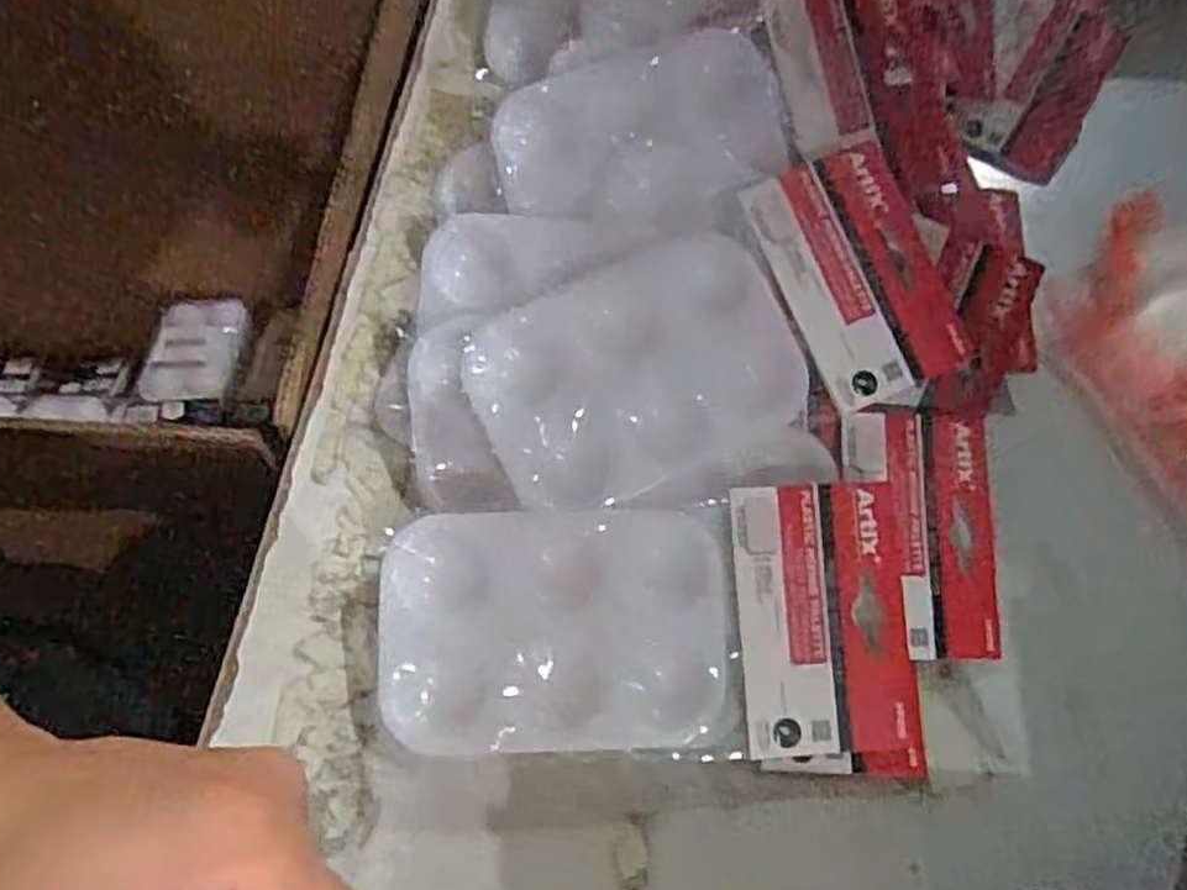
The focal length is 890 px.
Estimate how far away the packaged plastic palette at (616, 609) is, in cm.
33.0
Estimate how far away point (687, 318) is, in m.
0.339
